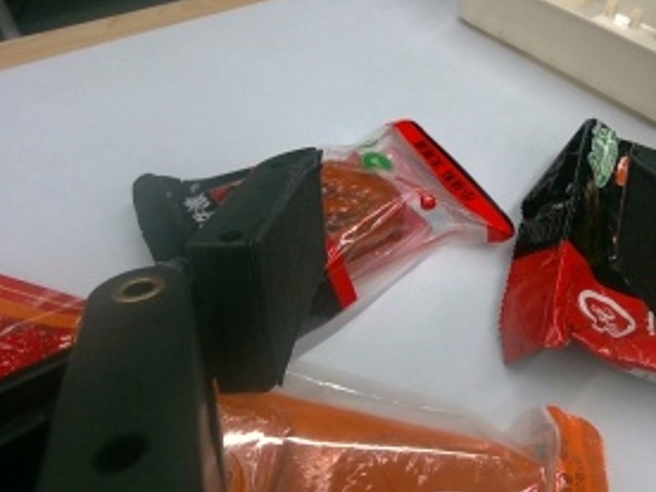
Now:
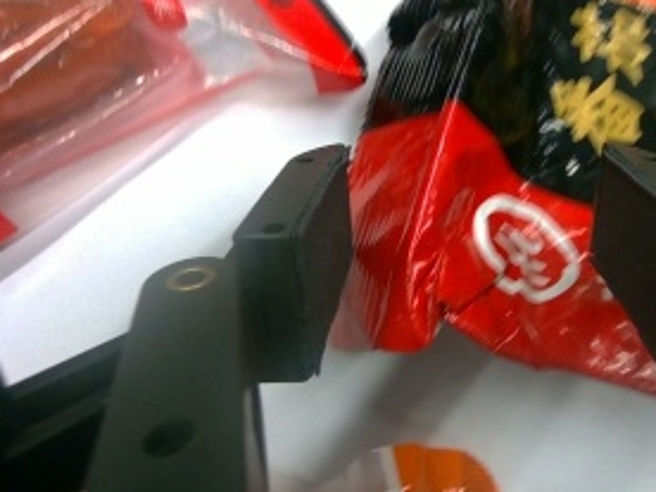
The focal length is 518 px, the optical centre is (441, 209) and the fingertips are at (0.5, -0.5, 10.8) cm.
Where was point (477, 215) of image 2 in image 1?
[580, 296]
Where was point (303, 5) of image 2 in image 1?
[478, 198]
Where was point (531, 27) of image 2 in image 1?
[599, 207]
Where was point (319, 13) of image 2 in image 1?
[487, 202]
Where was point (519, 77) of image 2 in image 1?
[594, 232]
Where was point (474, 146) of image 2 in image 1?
[577, 262]
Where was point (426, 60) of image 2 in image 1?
[546, 224]
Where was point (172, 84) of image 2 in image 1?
[419, 235]
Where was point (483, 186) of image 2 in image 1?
[581, 284]
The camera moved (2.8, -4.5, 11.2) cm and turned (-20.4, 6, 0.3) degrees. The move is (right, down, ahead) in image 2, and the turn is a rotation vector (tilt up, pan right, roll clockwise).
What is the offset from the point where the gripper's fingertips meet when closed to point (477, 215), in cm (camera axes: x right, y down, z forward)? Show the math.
Match in image 1: (580, 296)
Lens distortion: small
Corrected for the turn = (580, 296) rotated by (20.4, -6, -0.3) degrees = (523, 109)
Shift in y = 109 − 215 = -106 px
Pixels from centre = 109 − 209 = -100 px
Depth = (focal length × move down − pixels from centre × move ahead) / shift = (518 × (-4.5) − (-100) × 11.2) / (-106) = (-2331 − (-1120)) / (-106) = -1211 / (-106) = 11.4 cm
Right of the camera = (x − centre x) × depth / focal length = (477 − 441) × 11.4 / 518 = 0.8 cm
Down from the camera = (y − centre y) × depth / focal length = (215 − 209) × 11.4 / 518 = 0.1 cm
Offset = (right, down, depth) − fingertips = (0.8, 0.1, 11.4) − (0.5, -0.5, 10.8) = (0.3, 0.6, 0.6) cm
Would the fingertips close on that exact spot? yes
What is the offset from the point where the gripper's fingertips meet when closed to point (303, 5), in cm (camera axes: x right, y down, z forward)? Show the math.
Match in image 1: (478, 198)
Lens distortion: small
Corrected for the turn = (478, 198) rotated by (20.4, -6, -0.3) degrees = (423, 4)
Shift in x = 423 − 303 = 120 px
Pixels from centre = 423 − 441 = -18 px
Depth = (focal length × move right − pixels from centre × move ahead) / shift = (518 × 2.8 − (-18) × 11.2) / 120 = (1450.4 − (-201.6)) / 120 = 1652 / 120 = 13.8 cm
Right of the camera = (x − centre x) × depth / focal length = (303 − 441) × 13.8 / 518 = -3.7 cm
Down from the camera = (y − centre y) × depth / focal length = (5 − 209) × 13.8 / 518 = -5.4 cm
Offset = (right, down, depth) − fingertips = (-3.7, -5.4, 13.8) − (0.5, -0.5, 10.8) = (-4.2, -4.9, 3.0) cm
Would the fingertips close on that exact spot? no
